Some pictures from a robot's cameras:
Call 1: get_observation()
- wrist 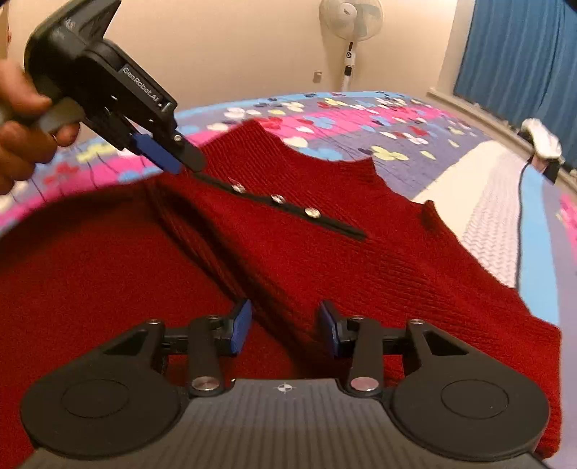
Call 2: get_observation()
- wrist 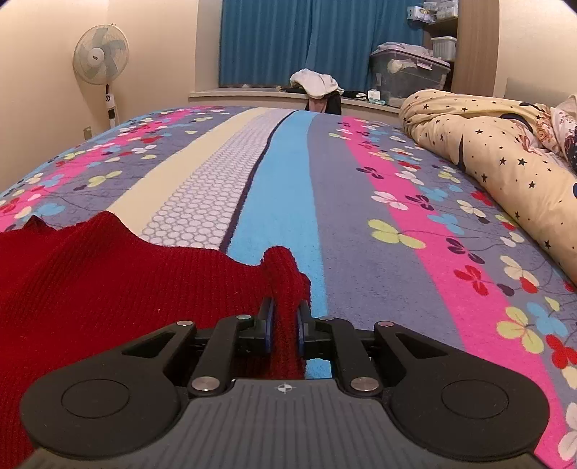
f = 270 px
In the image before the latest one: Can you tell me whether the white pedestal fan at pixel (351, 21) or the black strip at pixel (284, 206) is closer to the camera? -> That would be the black strip.
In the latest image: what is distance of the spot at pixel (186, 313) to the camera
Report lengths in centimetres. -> It's 15.2 centimeters away.
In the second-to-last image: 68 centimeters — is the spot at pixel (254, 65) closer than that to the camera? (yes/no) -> No.
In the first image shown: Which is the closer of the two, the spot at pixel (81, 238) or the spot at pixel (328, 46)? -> The closer one is the spot at pixel (81, 238).
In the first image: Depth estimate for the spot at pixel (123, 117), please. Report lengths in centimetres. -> Maybe 19.9 centimeters.
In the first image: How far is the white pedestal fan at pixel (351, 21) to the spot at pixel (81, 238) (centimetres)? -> approx 188.7 centimeters
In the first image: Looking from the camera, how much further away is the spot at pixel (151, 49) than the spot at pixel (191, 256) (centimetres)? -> That's about 69.1 centimeters.
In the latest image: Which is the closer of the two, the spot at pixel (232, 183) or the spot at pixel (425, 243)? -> Should be the spot at pixel (425, 243).
